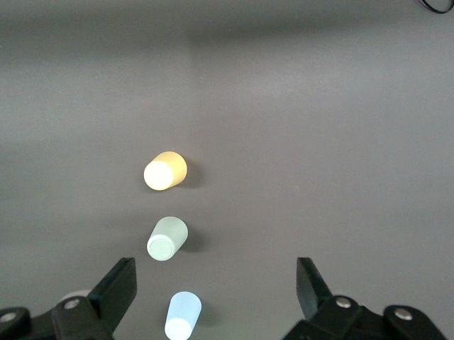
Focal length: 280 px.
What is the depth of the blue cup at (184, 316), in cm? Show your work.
Actual size ≈ 6.5 cm
Edge pixels: (167, 312), (196, 320)
Apparent size = √((196 - 167)² + (320 - 312)²) = 30 px
Depth = focal length · actual size / apparent size = 280 · 6.5 / 30 = 60.7 cm
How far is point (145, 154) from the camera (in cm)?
59.6
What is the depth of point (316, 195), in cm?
59.9
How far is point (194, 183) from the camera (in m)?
0.603
